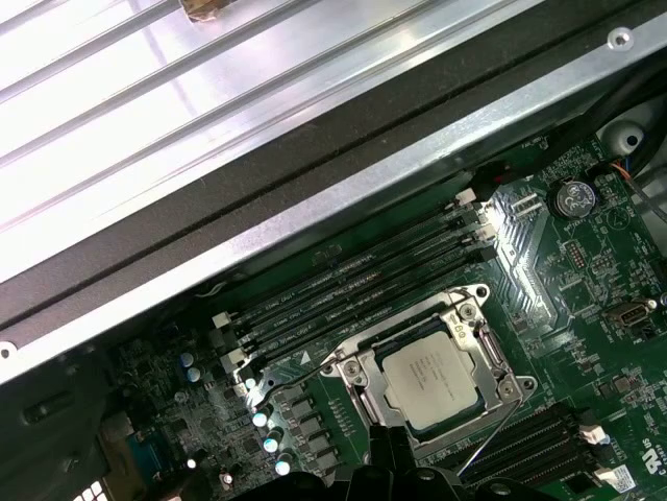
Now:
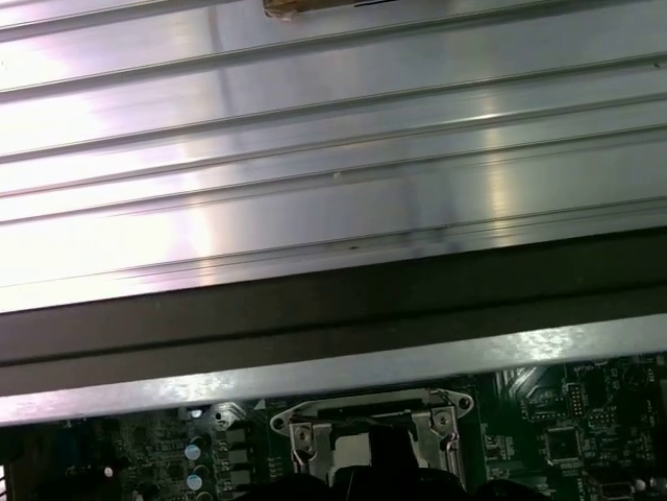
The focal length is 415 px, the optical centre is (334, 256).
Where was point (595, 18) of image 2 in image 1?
out of view
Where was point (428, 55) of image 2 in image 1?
[343, 9]
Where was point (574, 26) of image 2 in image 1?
out of view
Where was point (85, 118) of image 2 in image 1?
[67, 162]
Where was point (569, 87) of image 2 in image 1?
out of view
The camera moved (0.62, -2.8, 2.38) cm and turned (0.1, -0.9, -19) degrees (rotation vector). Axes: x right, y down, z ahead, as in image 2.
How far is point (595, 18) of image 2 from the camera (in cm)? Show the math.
Same point in image 1: out of view, so can't triangulate
Estimated depth ~ 20.4 cm
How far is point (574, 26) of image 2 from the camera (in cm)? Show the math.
Same point in image 1: out of view, so can't triangulate
Estimated depth ~ 20.5 cm
